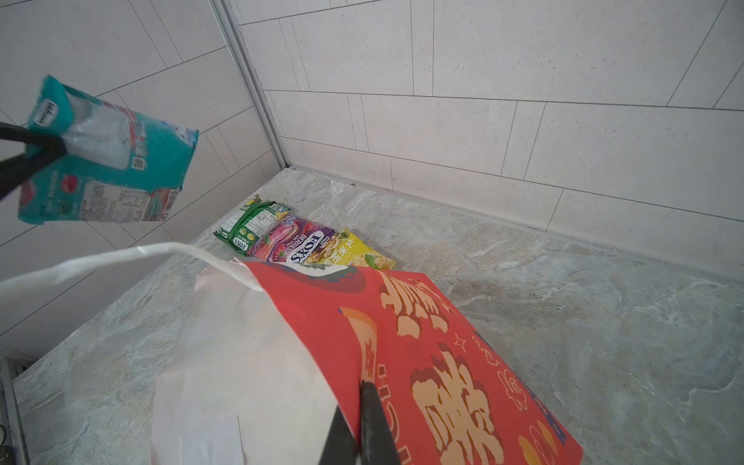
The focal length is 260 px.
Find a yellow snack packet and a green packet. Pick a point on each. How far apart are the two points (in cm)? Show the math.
Yellow snack packet: at (345, 250), depth ≈ 48.4 cm
Green packet: at (257, 218), depth ≈ 62.2 cm
Offset across the image ≈ 22.9 cm
Depth offset = 62.2 − 48.4 = 13.8 cm
Distance = √(offset across the image² + depth offset²) = √(22.9² + 13.8²) = 26.7 cm
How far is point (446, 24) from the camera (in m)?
0.391
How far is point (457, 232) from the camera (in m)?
0.512
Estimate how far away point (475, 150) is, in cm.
48.5
